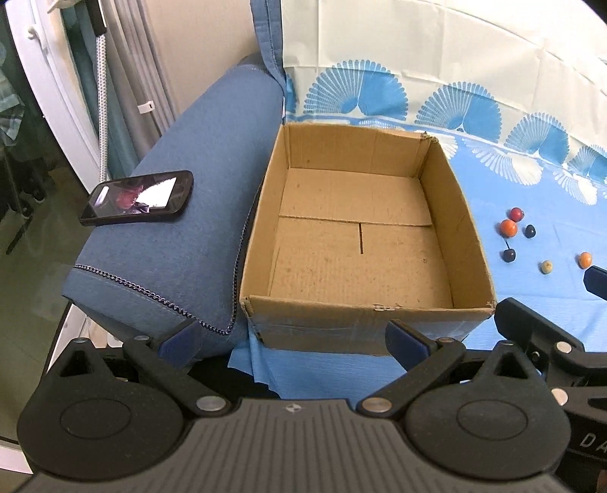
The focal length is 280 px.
Along the camera's viewing axis, the point at (422, 379) is 2.7 inches out.
Comparing the point at (87, 217) with the point at (113, 135), the object at greater depth is the point at (113, 135).
In the depth comparison of the rectangular corrugated cardboard box at (364, 243) and the point at (345, 361), the closer one is the point at (345, 361).
The distance between the lens and the point at (484, 339) is 13.8 inches.
The segment joining the rectangular corrugated cardboard box at (364, 243) and the point at (484, 339) has a length of 9.9 inches.
